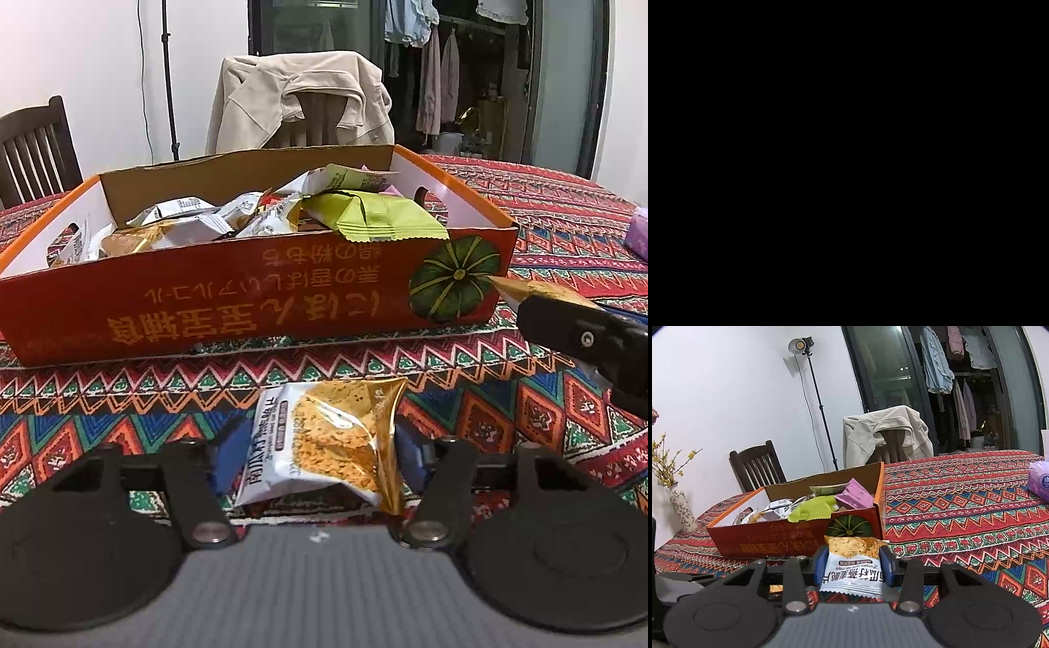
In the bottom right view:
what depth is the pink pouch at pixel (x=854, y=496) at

0.30 m

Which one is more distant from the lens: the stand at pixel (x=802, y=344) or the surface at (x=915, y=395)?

The surface at (x=915, y=395)

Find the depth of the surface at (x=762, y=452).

1.16 m

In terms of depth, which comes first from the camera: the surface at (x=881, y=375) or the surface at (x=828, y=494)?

The surface at (x=828, y=494)

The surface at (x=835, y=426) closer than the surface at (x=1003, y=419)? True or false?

True

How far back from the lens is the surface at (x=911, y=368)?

1.64 m

